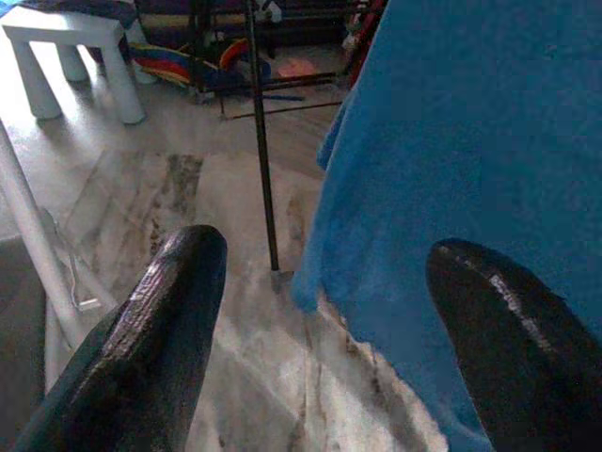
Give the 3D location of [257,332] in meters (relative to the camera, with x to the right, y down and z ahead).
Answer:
(-0.103, 0.230, 0.817)

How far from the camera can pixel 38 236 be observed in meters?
0.36

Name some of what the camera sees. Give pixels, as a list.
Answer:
- cloth (470, 169)

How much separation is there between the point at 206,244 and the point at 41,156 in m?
1.21

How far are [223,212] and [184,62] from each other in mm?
495

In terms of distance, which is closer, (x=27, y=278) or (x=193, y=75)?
(x=27, y=278)

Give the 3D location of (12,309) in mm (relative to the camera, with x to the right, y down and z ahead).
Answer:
(-305, 88, 398)

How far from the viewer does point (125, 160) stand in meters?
1.09

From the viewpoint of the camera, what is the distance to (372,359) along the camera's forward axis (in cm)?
81.1

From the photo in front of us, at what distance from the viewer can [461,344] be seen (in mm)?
85

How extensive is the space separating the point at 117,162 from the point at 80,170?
9.5 cm

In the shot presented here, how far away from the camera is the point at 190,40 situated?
3.493 ft

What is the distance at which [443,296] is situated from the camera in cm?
9.5

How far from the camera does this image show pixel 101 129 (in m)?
1.16

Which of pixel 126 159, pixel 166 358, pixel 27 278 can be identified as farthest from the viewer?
pixel 126 159

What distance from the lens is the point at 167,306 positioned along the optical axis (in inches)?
2.59

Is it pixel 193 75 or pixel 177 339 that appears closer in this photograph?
pixel 177 339

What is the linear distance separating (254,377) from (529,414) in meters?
0.76
